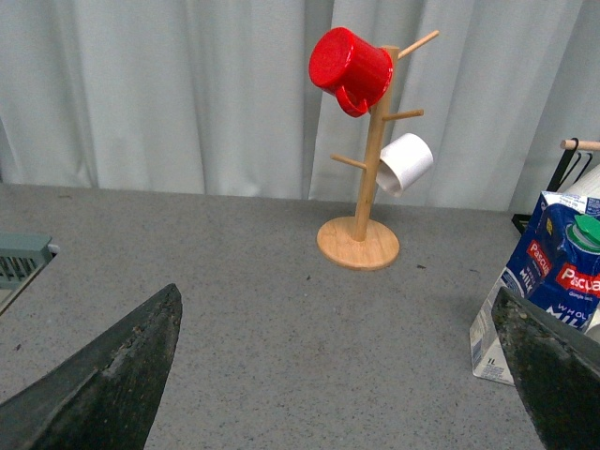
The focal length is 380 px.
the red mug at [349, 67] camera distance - 0.386 m
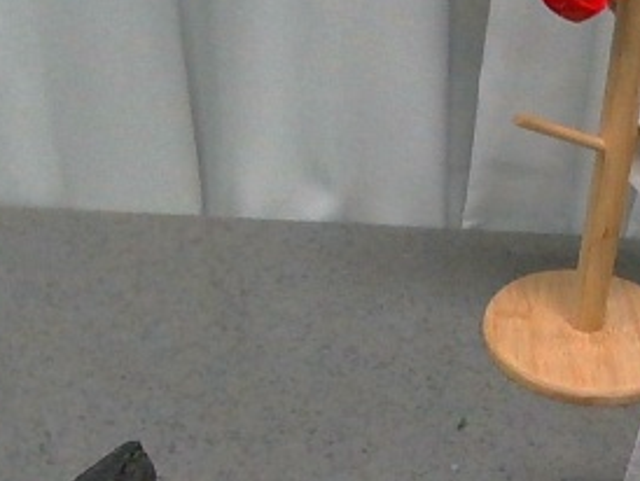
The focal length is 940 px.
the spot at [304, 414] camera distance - 0.522 m
